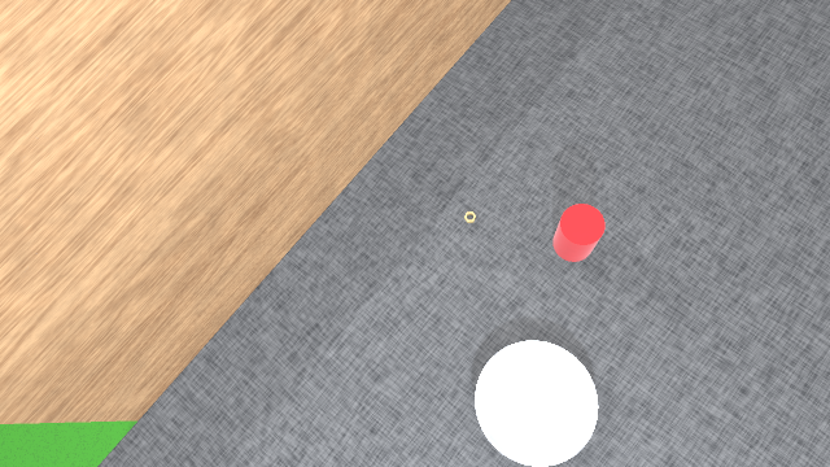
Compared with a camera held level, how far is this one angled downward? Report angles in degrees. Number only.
71
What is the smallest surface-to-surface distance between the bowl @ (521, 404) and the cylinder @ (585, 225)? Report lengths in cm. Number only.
10.6
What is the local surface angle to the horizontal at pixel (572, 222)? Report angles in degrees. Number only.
0
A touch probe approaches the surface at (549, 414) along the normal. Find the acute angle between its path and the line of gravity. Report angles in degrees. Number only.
0
